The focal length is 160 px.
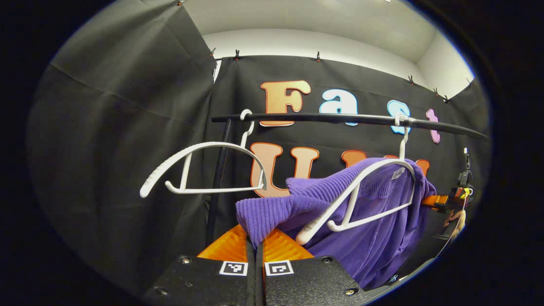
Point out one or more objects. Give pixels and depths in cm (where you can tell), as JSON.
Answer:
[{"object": "black rail", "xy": [334, 119], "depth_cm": 24.0}, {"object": "purple ribbed garment", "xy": [367, 245]}, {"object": "empty white hanger", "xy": [201, 171]}]

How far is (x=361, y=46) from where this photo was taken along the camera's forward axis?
1751 mm

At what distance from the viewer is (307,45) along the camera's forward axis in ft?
6.073

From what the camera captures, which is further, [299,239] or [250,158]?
[250,158]

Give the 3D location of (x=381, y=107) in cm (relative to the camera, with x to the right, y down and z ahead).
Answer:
(62.2, -27.2, 67.3)

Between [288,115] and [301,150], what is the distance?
1.502 feet

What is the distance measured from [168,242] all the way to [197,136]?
1.872ft

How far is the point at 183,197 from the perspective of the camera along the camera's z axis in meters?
0.555

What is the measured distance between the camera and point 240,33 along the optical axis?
1.932 m

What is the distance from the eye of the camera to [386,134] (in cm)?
64.1

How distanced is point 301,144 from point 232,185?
0.412m

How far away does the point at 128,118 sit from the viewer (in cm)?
29.5

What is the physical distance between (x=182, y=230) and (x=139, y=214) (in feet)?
0.817

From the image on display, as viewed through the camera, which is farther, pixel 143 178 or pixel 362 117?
pixel 143 178

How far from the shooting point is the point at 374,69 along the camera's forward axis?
0.752 meters

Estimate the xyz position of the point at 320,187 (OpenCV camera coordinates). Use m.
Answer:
(0.045, 0.036, 0.138)

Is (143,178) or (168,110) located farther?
(168,110)

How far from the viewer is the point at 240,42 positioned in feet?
6.378
